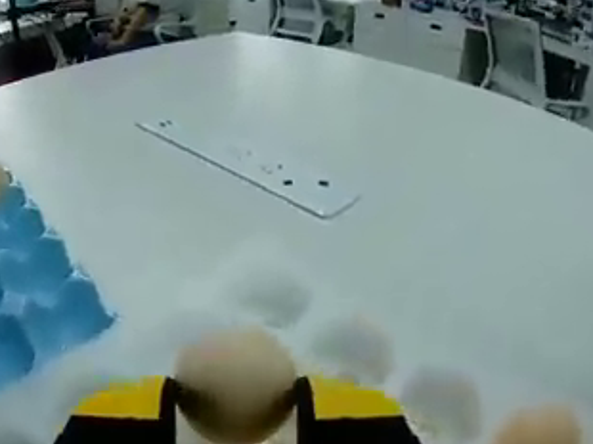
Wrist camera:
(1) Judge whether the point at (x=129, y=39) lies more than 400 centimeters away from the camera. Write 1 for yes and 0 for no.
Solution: 0
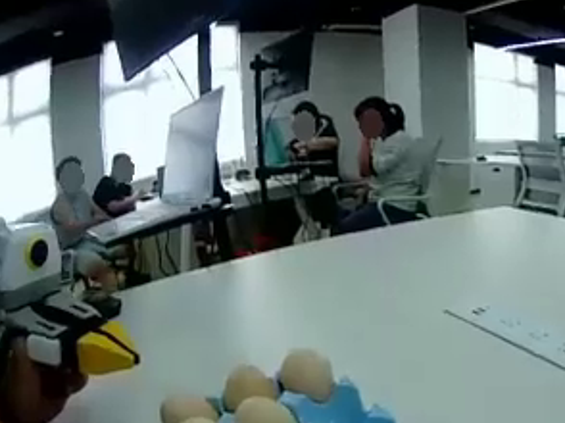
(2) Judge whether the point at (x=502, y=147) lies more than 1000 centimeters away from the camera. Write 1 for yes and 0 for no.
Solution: 0
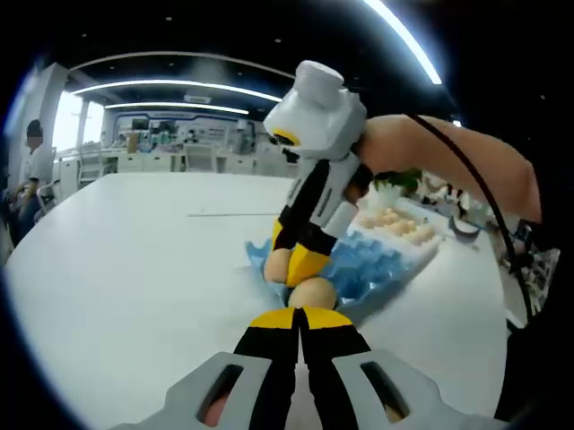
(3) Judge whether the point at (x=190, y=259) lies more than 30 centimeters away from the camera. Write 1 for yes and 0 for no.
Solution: 0
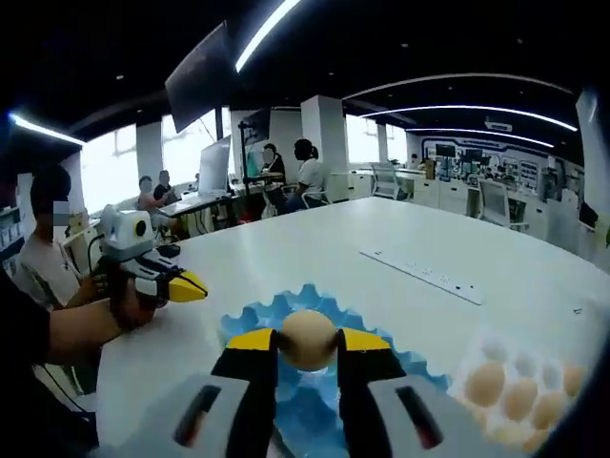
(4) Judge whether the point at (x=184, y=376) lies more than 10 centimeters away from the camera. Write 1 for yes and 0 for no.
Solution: 1
